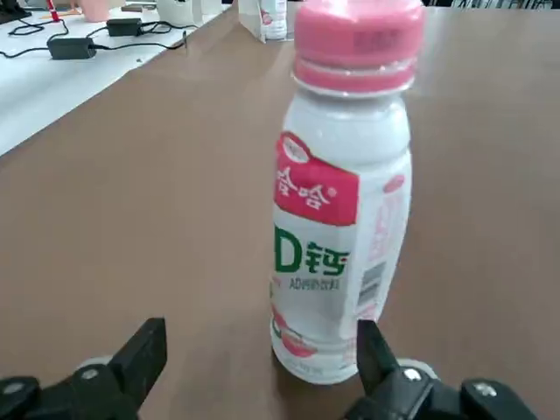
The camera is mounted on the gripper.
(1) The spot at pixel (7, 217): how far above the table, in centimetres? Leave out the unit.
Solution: 0
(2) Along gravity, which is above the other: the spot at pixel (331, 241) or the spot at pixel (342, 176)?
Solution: spot at pixel (342, 176)
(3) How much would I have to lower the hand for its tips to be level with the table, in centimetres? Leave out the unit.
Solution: 8
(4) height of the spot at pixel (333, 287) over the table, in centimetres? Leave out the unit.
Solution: 10
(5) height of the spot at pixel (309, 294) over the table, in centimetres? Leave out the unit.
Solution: 9
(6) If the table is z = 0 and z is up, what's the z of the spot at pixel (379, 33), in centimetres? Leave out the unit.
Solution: 20
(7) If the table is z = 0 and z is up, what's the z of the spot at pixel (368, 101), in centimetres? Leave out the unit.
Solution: 18
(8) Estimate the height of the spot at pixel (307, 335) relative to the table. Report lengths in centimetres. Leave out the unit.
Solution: 5
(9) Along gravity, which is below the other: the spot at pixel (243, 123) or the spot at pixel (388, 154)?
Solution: spot at pixel (243, 123)
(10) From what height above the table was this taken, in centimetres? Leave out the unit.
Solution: 22
